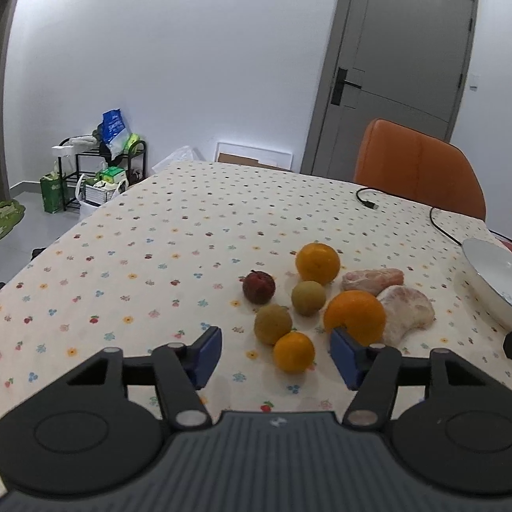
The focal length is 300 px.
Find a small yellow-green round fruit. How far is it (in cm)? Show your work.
Position in the image: (308, 294)
Edges: (293, 305), (324, 289)
Span in the image = √((324 − 293)² + (305 − 289)²) = 35 px
Physical span ≈ 2.6 cm
Depth = focal length × physical span / span in the image = 300 × 2.6 / 35 = 22.3 cm
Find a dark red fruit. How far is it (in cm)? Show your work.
Position in the image: (257, 286)
Edges: (247, 299), (270, 275)
Span in the image = √((270 − 247)² + (299 − 275)²) = 33 px
Physical span ≈ 2.5 cm
Depth = focal length × physical span / span in the image = 300 × 2.5 / 33 = 22.7 cm
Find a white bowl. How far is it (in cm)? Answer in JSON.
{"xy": [502, 279], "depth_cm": 33.8}
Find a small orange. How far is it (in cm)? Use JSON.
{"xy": [354, 310], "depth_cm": 18.7}
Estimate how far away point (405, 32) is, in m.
1.20
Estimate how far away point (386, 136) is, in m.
0.65
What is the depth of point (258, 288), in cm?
21.9
